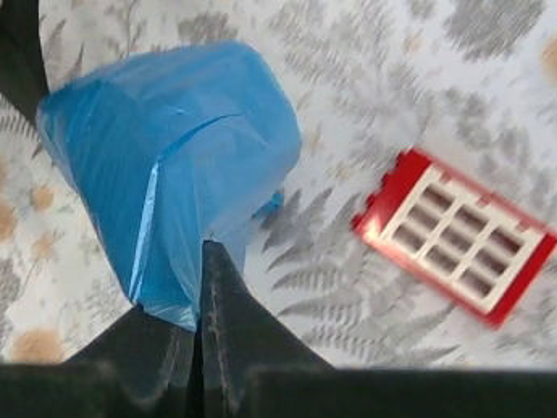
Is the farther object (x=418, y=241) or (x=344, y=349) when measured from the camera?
(x=344, y=349)

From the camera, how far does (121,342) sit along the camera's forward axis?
8.6 centimetres

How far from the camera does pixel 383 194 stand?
0.39 metres

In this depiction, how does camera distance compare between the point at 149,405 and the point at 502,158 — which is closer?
the point at 149,405

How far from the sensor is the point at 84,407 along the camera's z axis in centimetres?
3.3

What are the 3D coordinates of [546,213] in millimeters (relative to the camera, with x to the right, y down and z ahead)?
(162, 2, 406)

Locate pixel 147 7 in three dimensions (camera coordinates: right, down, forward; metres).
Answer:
(-0.100, -0.155, 0.473)

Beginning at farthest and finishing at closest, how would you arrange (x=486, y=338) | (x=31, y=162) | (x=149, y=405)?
(x=31, y=162), (x=486, y=338), (x=149, y=405)

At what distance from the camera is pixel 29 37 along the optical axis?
32.0 cm

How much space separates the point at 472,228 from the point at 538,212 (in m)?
0.06

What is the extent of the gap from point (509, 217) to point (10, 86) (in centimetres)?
29.7

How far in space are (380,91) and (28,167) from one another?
0.867 feet

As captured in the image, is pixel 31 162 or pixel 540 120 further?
pixel 31 162

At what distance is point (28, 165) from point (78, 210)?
2.24 inches

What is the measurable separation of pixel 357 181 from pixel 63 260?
0.21 meters

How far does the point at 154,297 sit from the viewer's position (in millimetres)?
108

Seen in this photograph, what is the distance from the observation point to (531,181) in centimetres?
41.0

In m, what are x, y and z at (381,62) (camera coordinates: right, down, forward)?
(0.070, -0.100, 0.438)

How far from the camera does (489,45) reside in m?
0.43

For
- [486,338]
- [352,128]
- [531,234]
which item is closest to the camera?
[531,234]

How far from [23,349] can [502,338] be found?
1.043 ft

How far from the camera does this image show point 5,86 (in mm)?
358

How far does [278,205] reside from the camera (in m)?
0.43
